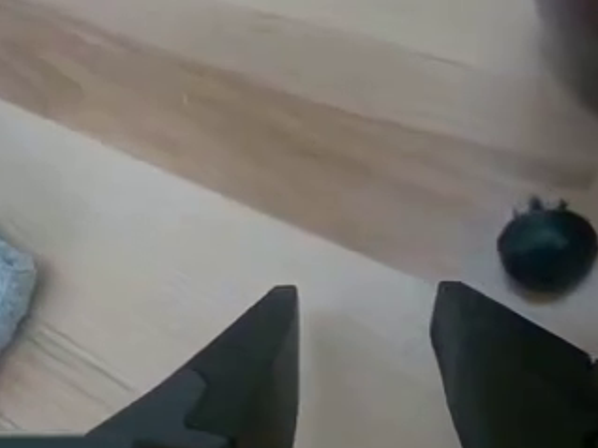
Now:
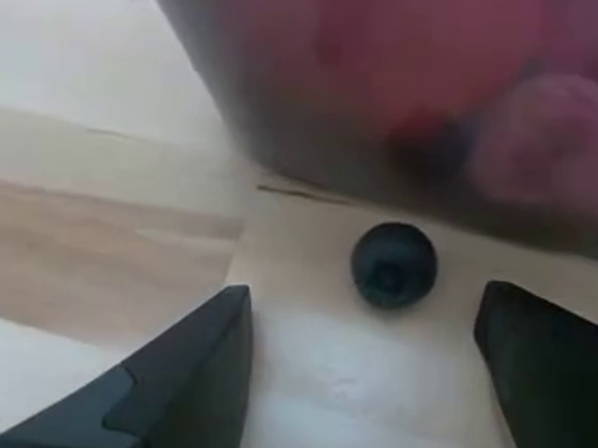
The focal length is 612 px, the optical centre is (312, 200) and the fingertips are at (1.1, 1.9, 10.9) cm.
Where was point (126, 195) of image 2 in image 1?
[459, 130]
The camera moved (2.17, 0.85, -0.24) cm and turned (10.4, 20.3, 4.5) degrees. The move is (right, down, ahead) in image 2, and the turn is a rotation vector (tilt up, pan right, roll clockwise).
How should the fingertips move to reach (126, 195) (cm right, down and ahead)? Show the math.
Match in image 1: (459, 130)
Lens distortion: small
With the camera's turn undone = (459, 130) rotated by (-10.4, -20.3, -4.5) degrees = (237, 240)
Parallax in x = 237 - 126 = 111 px
Pixels from centre = 237 - 312 = -75 px
Depth = (focal length * move right - pixels from centre * move ahead) / parallax = (612 * 2.17 - (-75) * (-0.24)) / 111 = (1328.04 - 18) / 111 = 1310.04 / 111 = 11.8 cm
Right of the camera = (x - centre x) * depth / focal length = (126 - 312) * 11.8 / 612 = -3.6 cm
Down from the camera = (y - centre y) * depth / focal length = (195 - 200) * 11.8 / 612 = -0.1 cm
Offset = (right, down, depth) - fingertips = (-3.6, -0.1, 11.8) - (1.1, 1.9, 10.9) = (-4.7, -2.0, 0.9) cm
Is that point where the fingertips would close? maybe
